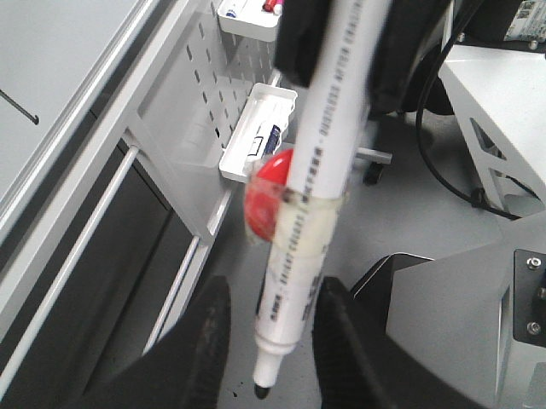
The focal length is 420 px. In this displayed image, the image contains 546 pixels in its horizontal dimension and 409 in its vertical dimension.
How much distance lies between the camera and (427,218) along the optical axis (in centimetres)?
118.5

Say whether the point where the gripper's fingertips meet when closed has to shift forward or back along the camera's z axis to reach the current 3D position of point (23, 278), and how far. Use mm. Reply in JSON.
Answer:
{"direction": "forward", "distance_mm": 213}

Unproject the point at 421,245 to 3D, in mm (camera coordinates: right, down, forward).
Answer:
(403, 159, 1150)

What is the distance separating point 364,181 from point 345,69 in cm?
119.4

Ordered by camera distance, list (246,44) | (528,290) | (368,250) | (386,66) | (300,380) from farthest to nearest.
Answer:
1. (368,250)
2. (300,380)
3. (246,44)
4. (528,290)
5. (386,66)

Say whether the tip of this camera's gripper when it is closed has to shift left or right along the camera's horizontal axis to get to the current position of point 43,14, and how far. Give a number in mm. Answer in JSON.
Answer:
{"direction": "left", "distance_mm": 159}

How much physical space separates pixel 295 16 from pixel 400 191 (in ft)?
3.96

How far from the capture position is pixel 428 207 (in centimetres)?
120.0

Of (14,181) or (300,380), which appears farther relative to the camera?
(300,380)

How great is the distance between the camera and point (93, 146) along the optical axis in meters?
0.38

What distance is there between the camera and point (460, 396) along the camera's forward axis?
65 mm

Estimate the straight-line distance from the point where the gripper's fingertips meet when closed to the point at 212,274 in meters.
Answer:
1.06

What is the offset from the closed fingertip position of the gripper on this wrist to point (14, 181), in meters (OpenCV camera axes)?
(-0.186, -0.038, 0.189)

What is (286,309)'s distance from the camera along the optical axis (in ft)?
0.33

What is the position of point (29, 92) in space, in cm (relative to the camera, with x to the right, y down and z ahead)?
(-17.2, -6.7, 29.9)

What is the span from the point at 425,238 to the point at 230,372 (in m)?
0.62

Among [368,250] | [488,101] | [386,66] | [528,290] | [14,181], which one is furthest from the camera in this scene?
[368,250]

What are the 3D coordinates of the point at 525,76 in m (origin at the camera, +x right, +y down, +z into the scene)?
(0.264, -0.116, 0.444)

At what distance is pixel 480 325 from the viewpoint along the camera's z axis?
52.7 centimetres

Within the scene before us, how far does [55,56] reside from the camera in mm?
313

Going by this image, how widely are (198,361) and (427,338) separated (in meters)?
0.68

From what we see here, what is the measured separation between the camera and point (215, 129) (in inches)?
25.76

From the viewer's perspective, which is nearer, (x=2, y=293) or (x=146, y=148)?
(x=2, y=293)

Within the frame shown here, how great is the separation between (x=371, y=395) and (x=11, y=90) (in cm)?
30.7

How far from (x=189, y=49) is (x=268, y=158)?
45.8 centimetres

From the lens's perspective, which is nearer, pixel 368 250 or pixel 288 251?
pixel 288 251

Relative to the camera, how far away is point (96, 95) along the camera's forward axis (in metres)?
0.36
